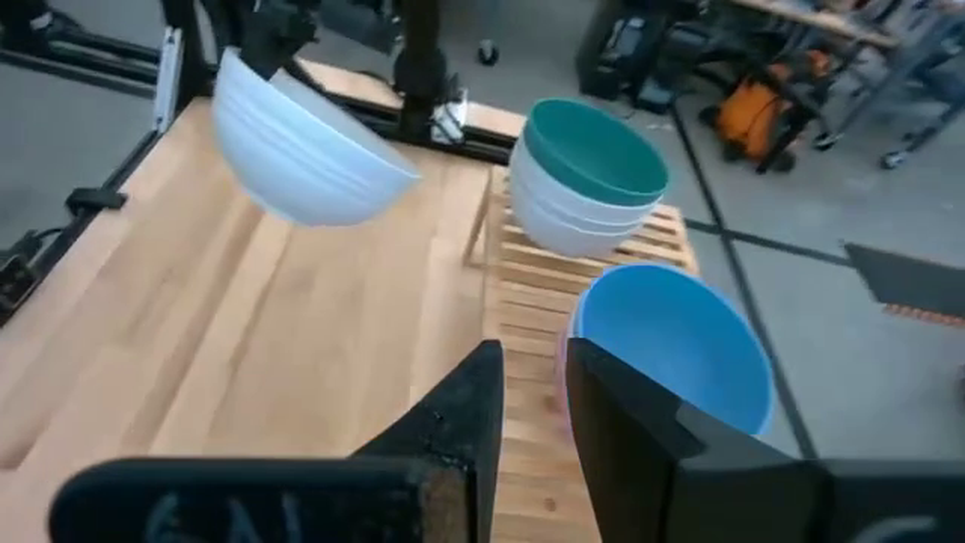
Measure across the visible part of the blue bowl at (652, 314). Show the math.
True span ≈ 15.3 cm
Edges: (593, 282), (771, 387)
Span in pixels = √((771 - 593)² + (387 - 282)²) = 207 px
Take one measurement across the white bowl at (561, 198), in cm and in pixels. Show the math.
True span ≈ 13.3 cm
Edges: (510, 161), (639, 223)
Span in pixels = √((639 - 510)² + (223 - 161)²) = 143 px
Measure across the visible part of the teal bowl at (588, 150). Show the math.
True span ≈ 14.6 cm
Edges: (530, 116), (662, 193)
Span in pixels = √((662 - 530)² + (193 - 116)²) = 153 px
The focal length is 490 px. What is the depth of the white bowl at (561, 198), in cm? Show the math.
Distance = focal length × true span / span in pixels = 490 × 13.3 / 143 = 45.6 cm
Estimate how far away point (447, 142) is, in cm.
85.5
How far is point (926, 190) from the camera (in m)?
3.276
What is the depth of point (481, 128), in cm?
91.1
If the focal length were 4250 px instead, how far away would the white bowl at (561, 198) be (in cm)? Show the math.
Distance = focal length × true span / span in pixels = 4250 × 13.3 / 143 = 395.3 cm
